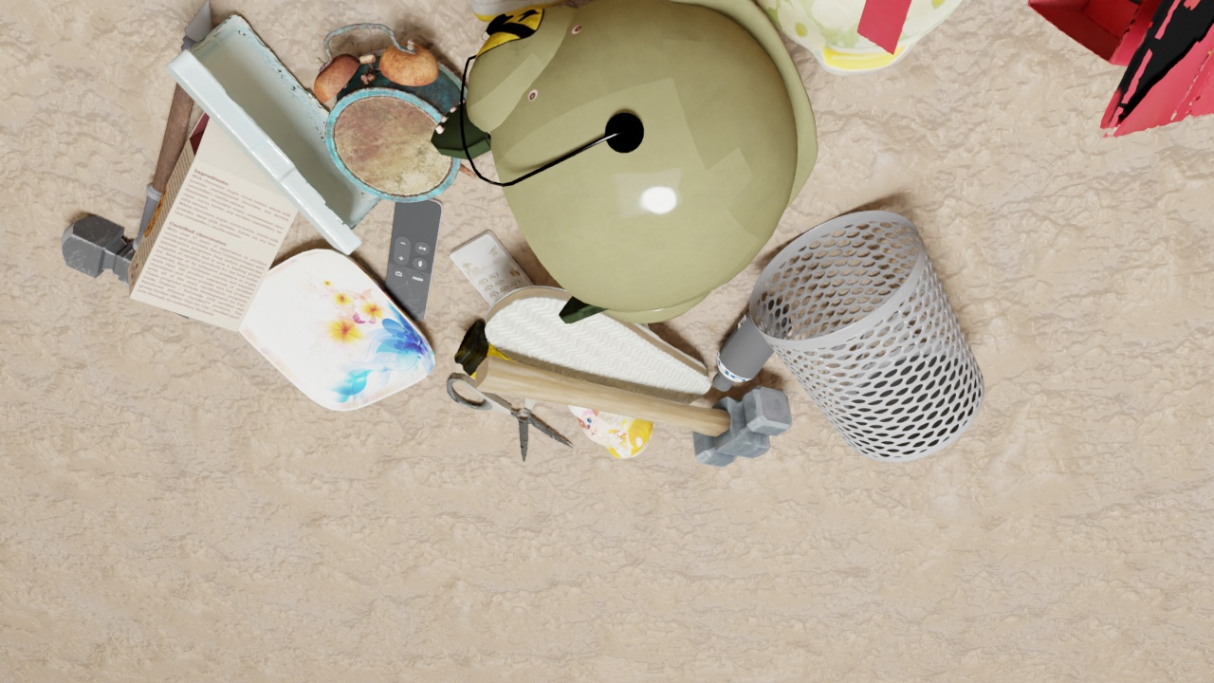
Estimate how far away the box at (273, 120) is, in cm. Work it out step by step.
Edge pixels: (181, 52), (360, 244)
Actual size parallel to the image plane ≈ 22.3 cm
Apparent size = √((360 − 181)² + (244 − 52)²) = 262 px
Focal length ≈ 870 px
Depth = focal length × actual size ÷ apparent size = 870 × 22.3 ÷ 262 = 74.0 cm
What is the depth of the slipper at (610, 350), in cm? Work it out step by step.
Edge pixels: (484, 318), (708, 377)
Actual size parallel to the image plane ≈ 22.9 cm
Apparent size = √((708 − 484)² + (377 − 318)²) = 232 px
Depth = focal length × actual size ÷ apparent size = 870 × 22.9 ÷ 232 = 85.9 cm
